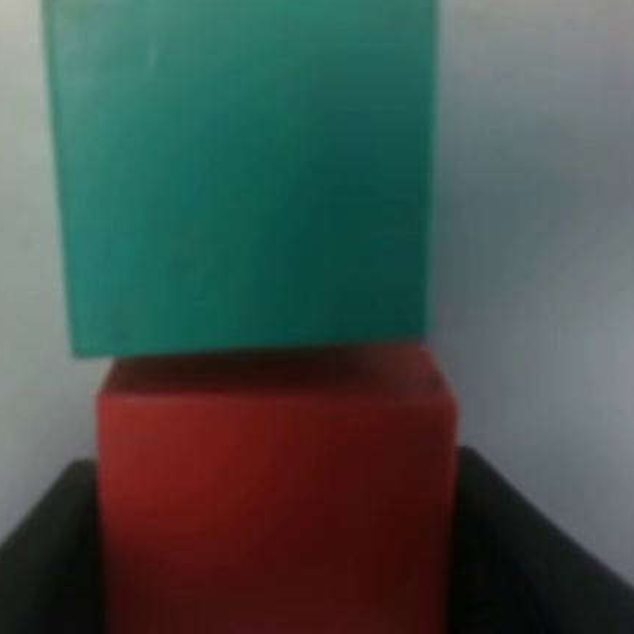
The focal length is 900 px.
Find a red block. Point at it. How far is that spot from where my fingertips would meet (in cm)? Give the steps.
Where the fingertips would meet: at (250, 504), depth ≈ 12.0 cm
Red block: at (274, 503), depth ≈ 10.3 cm
Forward = object depth - fingertip depth = 10.3 - 12.0 = -1.7 cm
Right of the fingertips ≈ 0.2 cm
Down from the fingertips ≈ -0.4 cm
Distance = √(forward² + right² + down²) = √((-1.7)² + 0.2² + (-0.4)²) = 1.8 cm
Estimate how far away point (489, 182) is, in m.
0.137
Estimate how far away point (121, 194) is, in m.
0.095
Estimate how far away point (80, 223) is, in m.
0.096
